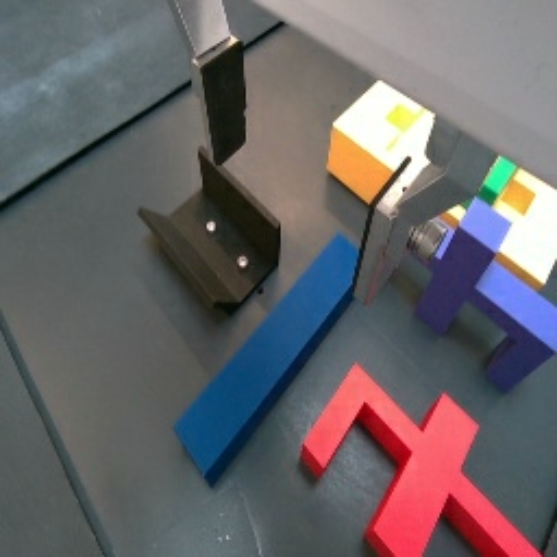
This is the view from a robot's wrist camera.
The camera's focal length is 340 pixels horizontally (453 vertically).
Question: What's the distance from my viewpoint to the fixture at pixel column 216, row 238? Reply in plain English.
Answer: In this image, the depth of the fixture at pixel column 216, row 238 is roughly 36.5 cm.

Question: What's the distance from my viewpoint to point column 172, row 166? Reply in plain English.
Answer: In this image, the depth of point column 172, row 166 is roughly 42.3 cm.

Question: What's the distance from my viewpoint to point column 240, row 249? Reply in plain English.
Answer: In this image, the depth of point column 240, row 249 is roughly 35.8 cm.

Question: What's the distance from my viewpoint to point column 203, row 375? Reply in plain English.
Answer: In this image, the depth of point column 203, row 375 is roughly 30.5 cm.

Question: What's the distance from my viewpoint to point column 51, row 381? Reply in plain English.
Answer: In this image, the depth of point column 51, row 381 is roughly 30.1 cm.

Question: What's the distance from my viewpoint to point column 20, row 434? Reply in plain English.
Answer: In this image, the depth of point column 20, row 434 is roughly 26.4 cm.

